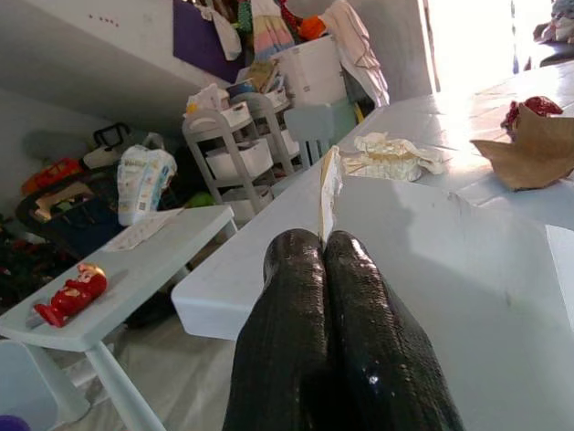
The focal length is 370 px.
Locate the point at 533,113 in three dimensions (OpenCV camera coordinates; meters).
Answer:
(0.241, -0.100, 0.359)

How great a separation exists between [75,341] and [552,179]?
3.333 feet

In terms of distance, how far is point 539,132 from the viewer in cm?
35.0

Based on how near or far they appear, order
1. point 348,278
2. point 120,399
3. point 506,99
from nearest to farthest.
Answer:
point 348,278 < point 506,99 < point 120,399

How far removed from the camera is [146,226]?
1.50 m

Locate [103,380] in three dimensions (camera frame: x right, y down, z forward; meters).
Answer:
(-0.477, 0.429, 0.964)

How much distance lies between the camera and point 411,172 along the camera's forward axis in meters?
0.42

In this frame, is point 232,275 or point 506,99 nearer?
point 232,275

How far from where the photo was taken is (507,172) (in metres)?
0.35

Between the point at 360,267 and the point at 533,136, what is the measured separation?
37.3cm

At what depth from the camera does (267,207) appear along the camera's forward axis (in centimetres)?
46.4

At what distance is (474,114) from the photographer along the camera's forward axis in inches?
23.52

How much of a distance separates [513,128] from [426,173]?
0.10 meters

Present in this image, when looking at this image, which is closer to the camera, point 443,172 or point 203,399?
point 443,172

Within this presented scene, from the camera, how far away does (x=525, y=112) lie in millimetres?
369

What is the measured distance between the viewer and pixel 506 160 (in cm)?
37.0

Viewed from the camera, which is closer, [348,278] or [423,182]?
[348,278]

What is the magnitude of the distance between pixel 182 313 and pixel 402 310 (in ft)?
1.03

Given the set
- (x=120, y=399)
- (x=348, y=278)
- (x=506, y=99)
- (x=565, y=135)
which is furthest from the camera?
(x=120, y=399)

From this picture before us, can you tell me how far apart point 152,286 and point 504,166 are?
0.95 m

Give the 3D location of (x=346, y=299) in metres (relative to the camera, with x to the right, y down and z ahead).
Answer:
(0.011, 0.015, 0.066)

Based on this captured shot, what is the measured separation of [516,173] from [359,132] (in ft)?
1.36

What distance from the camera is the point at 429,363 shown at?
60 millimetres
